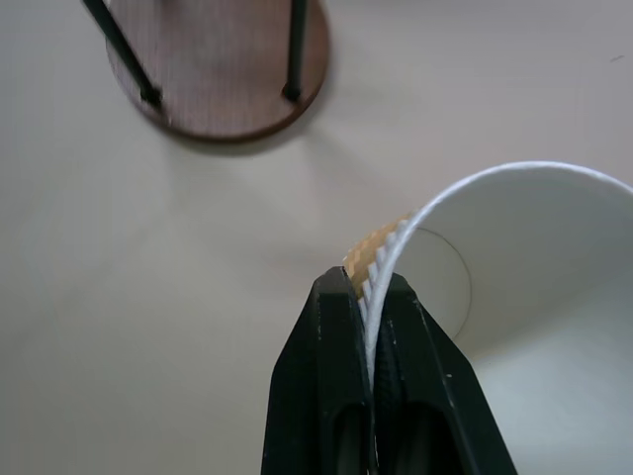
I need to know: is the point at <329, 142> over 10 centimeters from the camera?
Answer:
yes
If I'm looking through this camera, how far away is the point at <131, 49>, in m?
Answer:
0.144 meters
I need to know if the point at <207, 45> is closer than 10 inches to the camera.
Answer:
yes
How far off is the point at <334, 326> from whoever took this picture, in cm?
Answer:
6.4 centimeters
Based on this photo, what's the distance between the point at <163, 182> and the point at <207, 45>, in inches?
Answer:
2.9 inches
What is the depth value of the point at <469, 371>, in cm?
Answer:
6.2 centimeters
